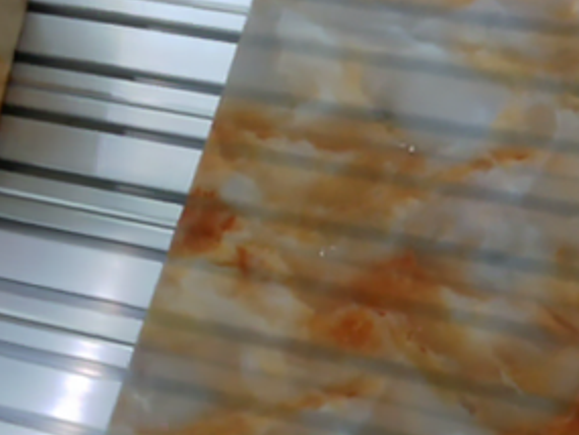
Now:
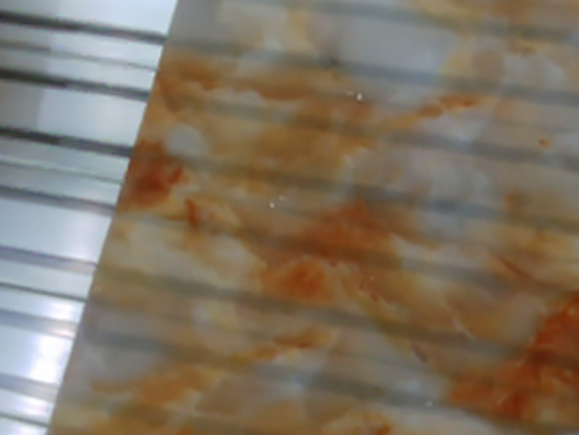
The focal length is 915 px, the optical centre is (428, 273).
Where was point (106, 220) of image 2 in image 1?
[158, 265]
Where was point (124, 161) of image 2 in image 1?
[179, 207]
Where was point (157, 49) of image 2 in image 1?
[214, 99]
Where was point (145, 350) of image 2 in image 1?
[192, 395]
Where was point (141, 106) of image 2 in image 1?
[196, 154]
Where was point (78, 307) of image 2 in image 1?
[127, 352]
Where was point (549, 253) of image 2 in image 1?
out of view
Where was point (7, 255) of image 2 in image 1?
[58, 297]
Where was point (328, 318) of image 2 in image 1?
[376, 367]
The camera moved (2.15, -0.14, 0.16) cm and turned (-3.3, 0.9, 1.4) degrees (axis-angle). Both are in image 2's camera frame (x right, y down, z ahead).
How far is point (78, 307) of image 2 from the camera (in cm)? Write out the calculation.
Same point in image 1: (127, 352)
Lens distortion: small
Without the rotation = (127, 352) rotated by (3.3, -0.9, -1.4) degrees = (113, 307)
Shift in x = 113 - 78 = 35 px
Pixels from centre = 113 - 428 = -315 px
Depth = (focal length × move right - pixels from centre × move ahead) / shift = (915 × 2.15 - (-315) × 0.16) / 35 = (1967.25 - (-50.4)) / 35 = 2017.65 / 35 = 57.6 cm
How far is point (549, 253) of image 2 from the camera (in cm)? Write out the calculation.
Same point in image 1: out of view, so can't triangulate
Depth by eye ≈ 54.8 cm
